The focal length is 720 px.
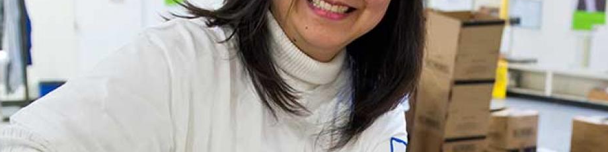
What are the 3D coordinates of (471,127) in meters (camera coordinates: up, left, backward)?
(-0.22, -0.72, -3.06)

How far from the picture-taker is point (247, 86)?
106 cm

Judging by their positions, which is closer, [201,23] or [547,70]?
[201,23]

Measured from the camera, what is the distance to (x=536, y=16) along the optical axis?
1071 centimetres

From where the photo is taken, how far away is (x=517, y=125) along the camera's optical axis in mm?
3533

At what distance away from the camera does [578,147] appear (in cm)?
366

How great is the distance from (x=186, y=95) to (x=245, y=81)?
0.11 metres

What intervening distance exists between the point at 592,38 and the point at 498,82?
2.83 metres

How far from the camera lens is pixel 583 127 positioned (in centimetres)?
361

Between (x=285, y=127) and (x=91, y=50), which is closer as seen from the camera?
(x=285, y=127)

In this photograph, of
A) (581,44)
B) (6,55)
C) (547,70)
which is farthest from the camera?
(581,44)

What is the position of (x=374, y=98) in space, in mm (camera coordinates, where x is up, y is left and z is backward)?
(-36, -115, -1168)

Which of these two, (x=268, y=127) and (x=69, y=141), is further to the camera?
(x=268, y=127)

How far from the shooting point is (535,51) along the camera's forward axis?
1077cm

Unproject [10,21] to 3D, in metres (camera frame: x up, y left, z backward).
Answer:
(0.49, 2.66, -6.76)

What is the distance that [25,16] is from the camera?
6650 mm

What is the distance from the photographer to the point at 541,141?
258 inches

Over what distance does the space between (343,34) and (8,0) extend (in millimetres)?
6323

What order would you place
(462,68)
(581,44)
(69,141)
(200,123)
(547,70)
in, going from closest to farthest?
(69,141) → (200,123) → (462,68) → (547,70) → (581,44)

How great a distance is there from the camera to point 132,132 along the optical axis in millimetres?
893

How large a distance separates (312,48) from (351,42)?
0.12 meters

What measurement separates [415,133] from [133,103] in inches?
92.8

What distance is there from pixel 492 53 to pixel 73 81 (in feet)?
7.75
